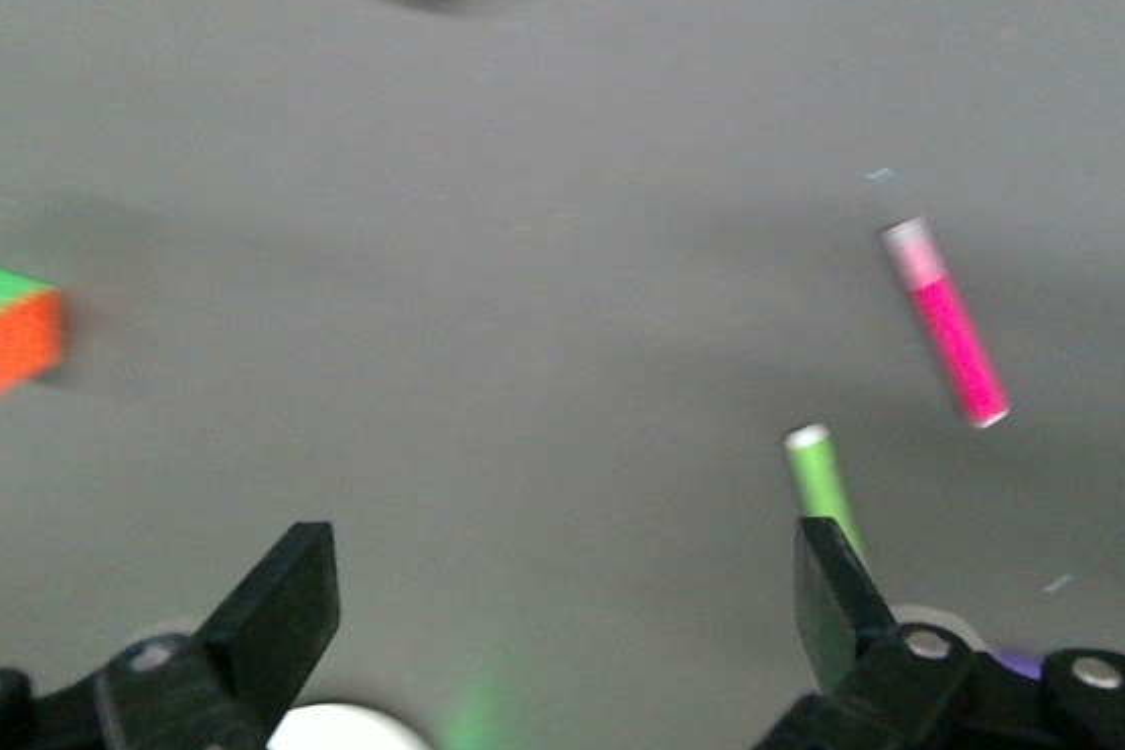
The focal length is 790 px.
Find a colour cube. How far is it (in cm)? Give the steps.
Position in the image: (11, 331)
Endpoints: (14, 274), (14, 388)
Size in pixels = 388 - 274 = 114 px
True size ~ 7.4 cm
Depth = focal length * true size / size in pixels = 790 * 7.4 / 114 = 51.3 cm
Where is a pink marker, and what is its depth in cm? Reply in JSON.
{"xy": [945, 325], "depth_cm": 44.0}
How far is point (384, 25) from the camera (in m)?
0.432
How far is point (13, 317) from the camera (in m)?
0.494
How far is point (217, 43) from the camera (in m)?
0.449
